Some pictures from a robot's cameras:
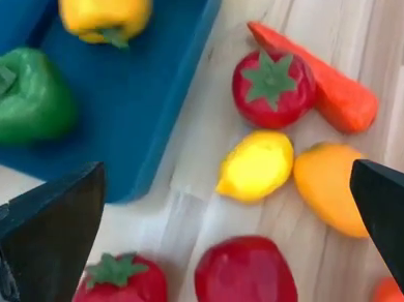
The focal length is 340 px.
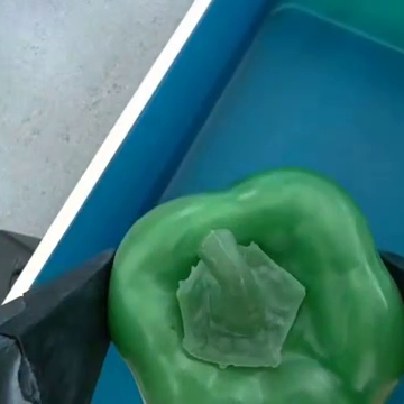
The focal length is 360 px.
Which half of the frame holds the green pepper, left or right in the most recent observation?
right
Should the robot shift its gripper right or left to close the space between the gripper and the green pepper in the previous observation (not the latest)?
left
